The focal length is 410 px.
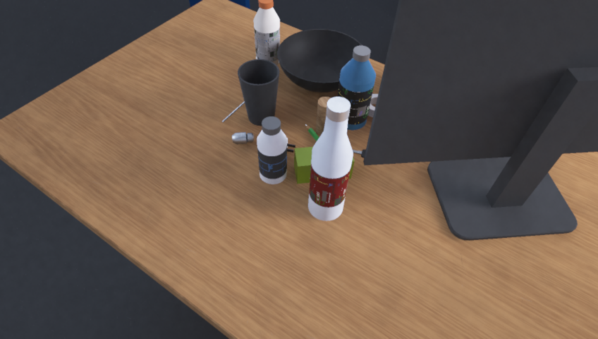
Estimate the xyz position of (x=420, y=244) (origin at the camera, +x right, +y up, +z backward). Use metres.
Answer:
(0.197, -0.121, -0.666)

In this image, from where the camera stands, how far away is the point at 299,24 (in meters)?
2.53

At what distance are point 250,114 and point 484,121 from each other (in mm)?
427

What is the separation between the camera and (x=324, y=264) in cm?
64.0

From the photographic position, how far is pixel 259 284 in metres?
0.62

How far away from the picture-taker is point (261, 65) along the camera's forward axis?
78.9 cm

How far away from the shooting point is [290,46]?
3.045 feet

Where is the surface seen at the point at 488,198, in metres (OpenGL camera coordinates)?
(0.327, -0.051, -0.712)

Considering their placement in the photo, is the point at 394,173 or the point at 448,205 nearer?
the point at 448,205

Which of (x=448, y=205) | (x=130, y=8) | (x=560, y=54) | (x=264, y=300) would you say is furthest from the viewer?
(x=130, y=8)

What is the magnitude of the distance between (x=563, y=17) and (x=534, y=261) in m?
0.38

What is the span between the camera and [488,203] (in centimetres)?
71.0

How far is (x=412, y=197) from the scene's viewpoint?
726mm

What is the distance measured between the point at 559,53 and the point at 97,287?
1.50m

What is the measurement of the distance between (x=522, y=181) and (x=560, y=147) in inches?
3.21

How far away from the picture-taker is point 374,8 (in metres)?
2.67

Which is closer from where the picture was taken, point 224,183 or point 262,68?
point 224,183
